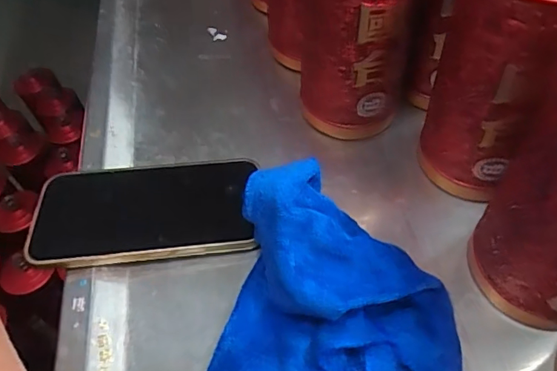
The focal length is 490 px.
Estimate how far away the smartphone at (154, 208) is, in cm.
35.2
